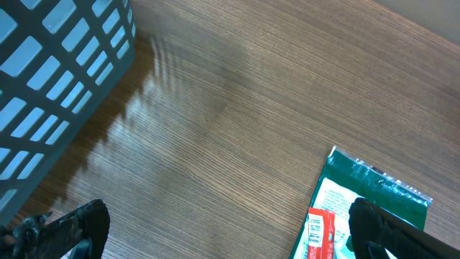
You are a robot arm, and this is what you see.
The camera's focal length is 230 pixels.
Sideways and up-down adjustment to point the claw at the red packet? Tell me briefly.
Just 11 cm right and 15 cm down.
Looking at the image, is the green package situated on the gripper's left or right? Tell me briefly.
I'd say right.
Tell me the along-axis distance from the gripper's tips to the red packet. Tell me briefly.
Close to 12 cm.
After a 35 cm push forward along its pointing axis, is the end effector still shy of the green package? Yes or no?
No.
